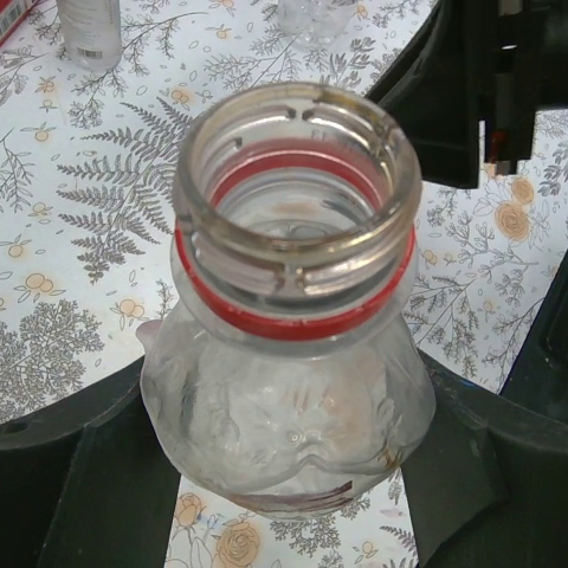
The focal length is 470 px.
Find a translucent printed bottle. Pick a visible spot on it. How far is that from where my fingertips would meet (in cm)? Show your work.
Where the fingertips would meet: at (291, 344), depth ≈ 14.9 cm
Translucent printed bottle: at (288, 393), depth ≈ 8.1 cm
Ahead = object depth - fingertip depth = 8.1 - 14.9 = -6.8 cm
Right of the fingertips ≈ 0.0 cm
Down from the fingertips ≈ 0.0 cm
Distance = √(ahead² + right² + down²) = √((-6.8)² + 0.0² + 0.0²) = 6.8 cm
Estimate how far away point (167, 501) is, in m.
0.116
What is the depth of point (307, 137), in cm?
8.5
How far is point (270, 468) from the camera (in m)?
0.084
